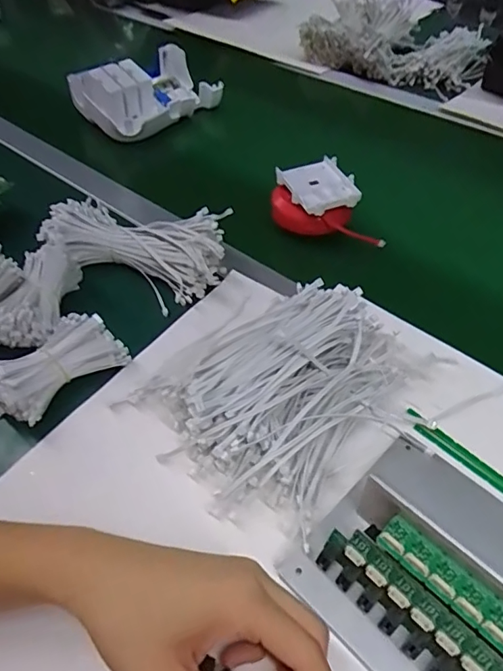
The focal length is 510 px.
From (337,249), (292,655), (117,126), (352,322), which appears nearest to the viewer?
(292,655)

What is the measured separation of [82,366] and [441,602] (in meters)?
0.311

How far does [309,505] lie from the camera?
1.146 ft

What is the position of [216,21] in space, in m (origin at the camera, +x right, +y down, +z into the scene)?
(-0.068, -0.617, 0.995)

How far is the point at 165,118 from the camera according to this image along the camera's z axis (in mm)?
708

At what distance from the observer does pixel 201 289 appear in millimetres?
496

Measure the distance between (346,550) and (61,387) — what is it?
0.834ft

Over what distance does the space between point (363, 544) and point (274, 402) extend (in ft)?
0.377

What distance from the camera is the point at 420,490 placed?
353 mm

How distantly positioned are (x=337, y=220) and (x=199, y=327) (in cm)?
18.6

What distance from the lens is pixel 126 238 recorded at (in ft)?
1.666

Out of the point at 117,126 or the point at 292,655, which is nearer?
the point at 292,655

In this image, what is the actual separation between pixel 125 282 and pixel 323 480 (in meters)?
0.283

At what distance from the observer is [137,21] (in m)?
1.061

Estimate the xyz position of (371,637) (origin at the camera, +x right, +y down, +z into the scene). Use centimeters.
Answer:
(7.0, 17.7, 29.7)

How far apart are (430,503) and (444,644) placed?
0.091 metres

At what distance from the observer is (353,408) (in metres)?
0.388

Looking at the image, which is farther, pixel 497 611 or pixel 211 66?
pixel 211 66

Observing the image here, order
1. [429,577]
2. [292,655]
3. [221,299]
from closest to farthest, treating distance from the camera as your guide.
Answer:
[292,655], [429,577], [221,299]

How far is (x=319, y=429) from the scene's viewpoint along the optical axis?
37.5cm

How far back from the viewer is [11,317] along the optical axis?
42.3 centimetres

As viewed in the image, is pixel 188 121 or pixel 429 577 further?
pixel 188 121

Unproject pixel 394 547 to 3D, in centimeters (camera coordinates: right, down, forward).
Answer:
(8.1, 12.1, 28.8)
